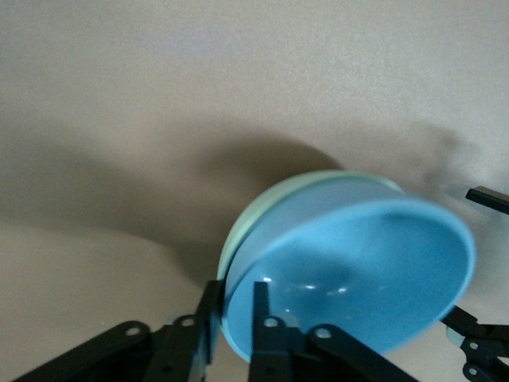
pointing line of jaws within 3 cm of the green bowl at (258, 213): Nope
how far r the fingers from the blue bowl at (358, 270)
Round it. 8 cm
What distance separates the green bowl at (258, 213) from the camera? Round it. 16 cm
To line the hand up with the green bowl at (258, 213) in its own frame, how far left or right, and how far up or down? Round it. Right 1 cm; up 5 cm
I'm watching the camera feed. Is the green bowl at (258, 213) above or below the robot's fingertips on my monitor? Above
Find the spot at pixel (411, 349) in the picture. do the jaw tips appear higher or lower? Higher
